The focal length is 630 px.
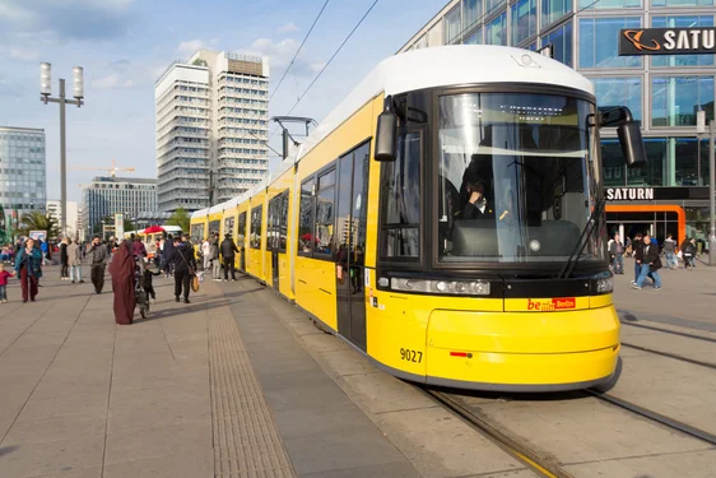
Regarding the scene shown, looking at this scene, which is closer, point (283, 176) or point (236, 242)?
point (283, 176)

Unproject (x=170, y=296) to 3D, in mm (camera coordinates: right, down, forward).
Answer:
(-5091, 1553, 17060)

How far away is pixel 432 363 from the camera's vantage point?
5.47 meters

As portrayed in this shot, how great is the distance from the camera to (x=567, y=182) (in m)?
5.76

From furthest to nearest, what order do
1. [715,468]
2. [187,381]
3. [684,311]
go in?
[684,311] → [187,381] → [715,468]

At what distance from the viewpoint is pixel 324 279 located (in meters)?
8.60

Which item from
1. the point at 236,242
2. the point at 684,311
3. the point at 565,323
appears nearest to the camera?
the point at 565,323

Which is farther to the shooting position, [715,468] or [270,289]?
[270,289]

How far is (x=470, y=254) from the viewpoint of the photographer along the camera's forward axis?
548 centimetres

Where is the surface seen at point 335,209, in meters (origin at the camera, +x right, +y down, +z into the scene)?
(-0.29, -0.38, 8.19)

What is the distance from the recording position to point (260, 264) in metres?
18.0

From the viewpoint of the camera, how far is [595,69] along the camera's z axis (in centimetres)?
3754

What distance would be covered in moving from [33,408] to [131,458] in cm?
199

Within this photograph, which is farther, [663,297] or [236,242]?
[236,242]

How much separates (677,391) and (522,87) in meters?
3.42

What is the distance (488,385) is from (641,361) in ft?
11.6

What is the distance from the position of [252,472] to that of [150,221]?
198 ft

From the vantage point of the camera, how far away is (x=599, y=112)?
609cm

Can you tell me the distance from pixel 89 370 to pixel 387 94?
16.1 ft

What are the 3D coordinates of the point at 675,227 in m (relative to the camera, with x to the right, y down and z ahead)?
(19.98, -0.72, 39.92)

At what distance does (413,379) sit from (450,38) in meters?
48.1

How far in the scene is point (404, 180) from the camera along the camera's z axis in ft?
19.4

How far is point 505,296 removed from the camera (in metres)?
5.33
